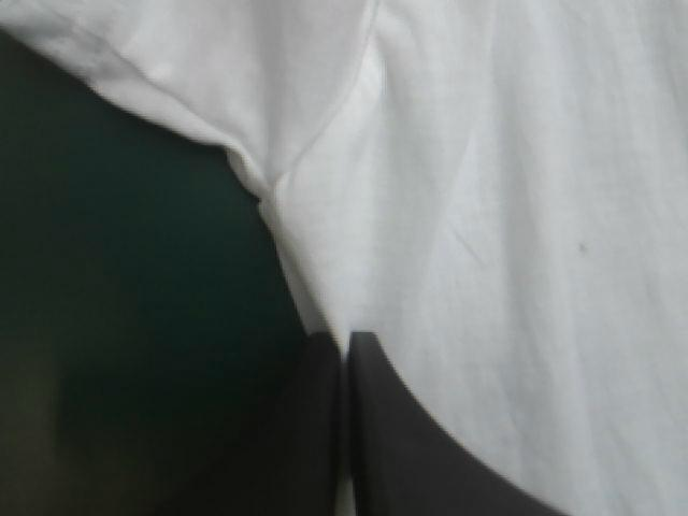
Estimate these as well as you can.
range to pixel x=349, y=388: 4 inches.
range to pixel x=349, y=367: 4 inches.
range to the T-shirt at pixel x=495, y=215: 5 inches.
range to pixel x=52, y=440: 5 inches.
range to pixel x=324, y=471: 3 inches.
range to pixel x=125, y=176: 5 inches.
